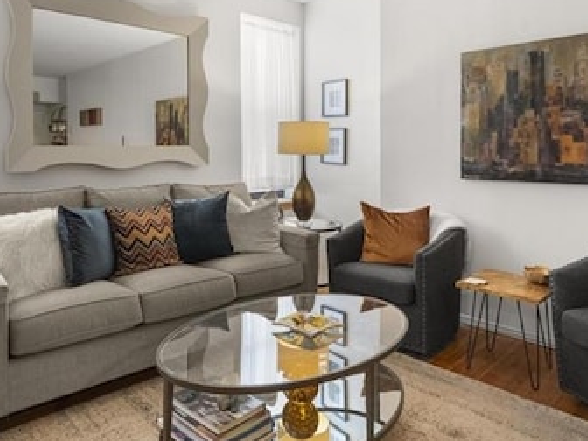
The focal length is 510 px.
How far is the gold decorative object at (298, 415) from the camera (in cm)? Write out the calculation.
Opposite edges: (301, 387), (301, 439)
True span ≈ 20.3 cm
Apparent span = 439 − 387 = 52 px
Depth = focal length × true span / apparent span = 510 × 20.3 / 52 = 199.1 cm
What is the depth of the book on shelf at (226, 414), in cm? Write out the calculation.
Opposite edges: (173, 400), (267, 411)
True span ≈ 34.4 cm
Apparent span = √((267 − 173)² + (411 − 400)²) = 95 px
Depth = focal length × true span / apparent span = 510 × 34.4 / 95 = 184.7 cm
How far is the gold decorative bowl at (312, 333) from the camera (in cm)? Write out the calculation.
Opposite edges: (272, 329), (344, 332)
True span ≈ 29.3 cm
Apparent span = √((344 − 272)² + (332 − 329)²) = 72 px
Depth = focal length × true span / apparent span = 510 × 29.3 / 72 = 207.5 cm
